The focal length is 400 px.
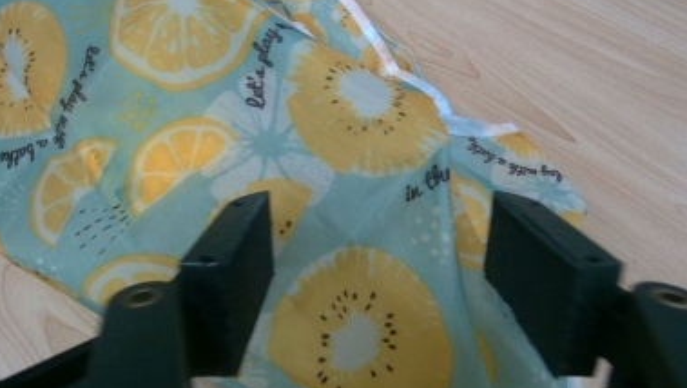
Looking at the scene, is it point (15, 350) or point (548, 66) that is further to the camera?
point (548, 66)

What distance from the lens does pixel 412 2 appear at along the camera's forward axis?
28.8 centimetres

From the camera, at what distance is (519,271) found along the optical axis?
84mm

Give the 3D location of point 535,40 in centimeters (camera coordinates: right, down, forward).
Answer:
(13.3, -10.6, 26.9)

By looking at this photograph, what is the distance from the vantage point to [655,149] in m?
0.23

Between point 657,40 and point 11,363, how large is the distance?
428mm

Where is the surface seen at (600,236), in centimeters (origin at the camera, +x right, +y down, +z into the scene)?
(13.9, 2.3, 21.0)

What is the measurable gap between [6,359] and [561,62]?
362 mm

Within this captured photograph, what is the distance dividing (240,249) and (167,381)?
0.086 feet

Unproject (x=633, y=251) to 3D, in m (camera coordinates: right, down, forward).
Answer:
(0.154, 0.030, 0.206)

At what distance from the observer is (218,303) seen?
6.4cm

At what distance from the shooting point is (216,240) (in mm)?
69

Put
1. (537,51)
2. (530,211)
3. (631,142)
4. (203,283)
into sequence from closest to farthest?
(203,283), (530,211), (631,142), (537,51)

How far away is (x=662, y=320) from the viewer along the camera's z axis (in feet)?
0.19

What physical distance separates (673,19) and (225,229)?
34.7 cm

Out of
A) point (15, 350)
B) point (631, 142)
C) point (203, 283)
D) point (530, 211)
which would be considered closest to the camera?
point (203, 283)

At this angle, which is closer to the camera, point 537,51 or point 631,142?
point 631,142

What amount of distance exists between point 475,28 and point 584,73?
78mm

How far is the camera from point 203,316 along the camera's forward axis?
6.5 centimetres

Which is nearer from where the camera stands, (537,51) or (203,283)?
(203,283)

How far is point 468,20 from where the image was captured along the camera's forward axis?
0.28 metres

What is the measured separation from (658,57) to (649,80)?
0.075ft

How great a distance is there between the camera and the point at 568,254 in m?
0.07
